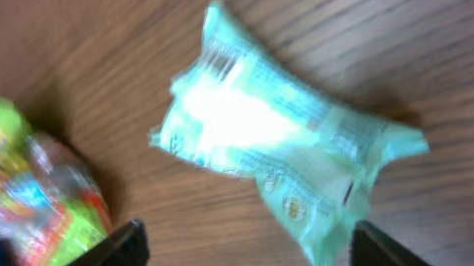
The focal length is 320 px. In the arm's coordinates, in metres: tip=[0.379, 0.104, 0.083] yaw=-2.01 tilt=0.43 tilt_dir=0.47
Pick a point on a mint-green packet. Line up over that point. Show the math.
Mint-green packet: pixel (253, 126)
Going straight down, the gripper lands at: (288, 177)
Error right in the image ≈ -0.017 m
Error up in the image ≈ 0.022 m
Image right, in the arm's axes = (cos(yaw), sin(yaw)) = (cos(-2.01), sin(-2.01)) = (-0.425, -0.905)
Image up, in the arm's axes = (-sin(yaw), cos(yaw)) = (0.905, -0.425)
Move = error right * image right + error up * image up = -0.017 * (-0.425, -0.905) + 0.022 * (0.905, -0.425) = (0.027, 0.006) m
Goal = tip + move = (0.379, 0.104) + (0.027, 0.006) = (0.406, 0.110) m
Length of the move = sqrt(0.027^2 + 0.006^2) = 0.028 m
Lined up already (within 0.02 m)? 0.028 >= 0.02, so no
